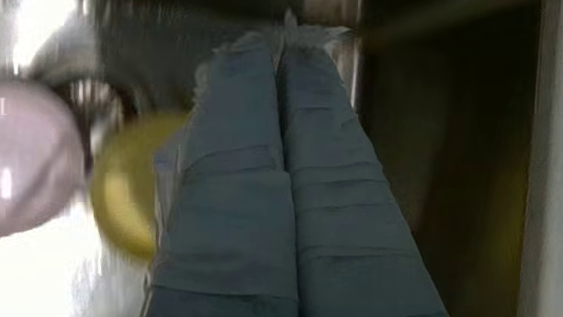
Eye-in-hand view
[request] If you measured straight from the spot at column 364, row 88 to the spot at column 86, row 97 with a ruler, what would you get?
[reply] Straight line: 0.24 meters.
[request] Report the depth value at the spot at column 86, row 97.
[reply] Roughly 0.46 meters.
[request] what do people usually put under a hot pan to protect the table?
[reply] a trivet or heatproof mat
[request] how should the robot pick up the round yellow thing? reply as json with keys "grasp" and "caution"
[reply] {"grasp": "open the fingers and pinch it by its edge", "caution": "go gently and avoid bumping the pink thing beside it"}
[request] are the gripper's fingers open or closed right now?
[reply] closed, or very nearly
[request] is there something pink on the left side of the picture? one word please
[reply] yes
